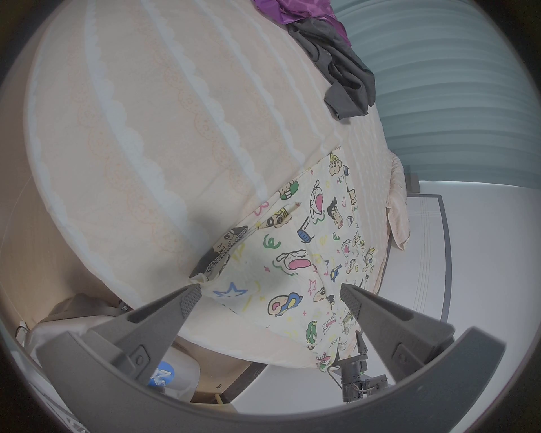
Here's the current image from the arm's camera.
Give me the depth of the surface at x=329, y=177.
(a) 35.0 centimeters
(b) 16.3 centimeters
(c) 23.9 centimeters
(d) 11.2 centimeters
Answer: c
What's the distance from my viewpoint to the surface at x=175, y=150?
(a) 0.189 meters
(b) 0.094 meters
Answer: b
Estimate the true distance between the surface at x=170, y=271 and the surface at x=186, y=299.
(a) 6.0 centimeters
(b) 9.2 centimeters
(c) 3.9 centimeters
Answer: c
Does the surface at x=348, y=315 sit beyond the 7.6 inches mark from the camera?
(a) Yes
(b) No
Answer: a
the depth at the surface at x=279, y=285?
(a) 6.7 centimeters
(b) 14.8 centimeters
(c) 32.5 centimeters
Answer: b
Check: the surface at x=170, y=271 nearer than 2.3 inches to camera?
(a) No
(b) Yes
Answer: a
